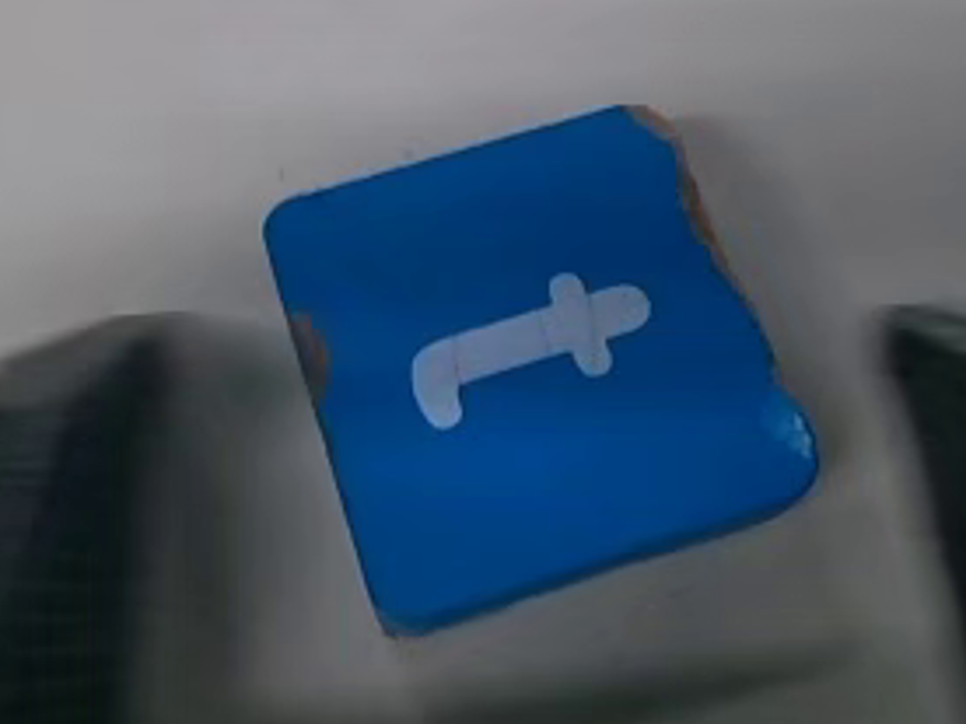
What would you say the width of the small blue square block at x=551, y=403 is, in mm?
29 mm
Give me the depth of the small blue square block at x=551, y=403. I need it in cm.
9 cm
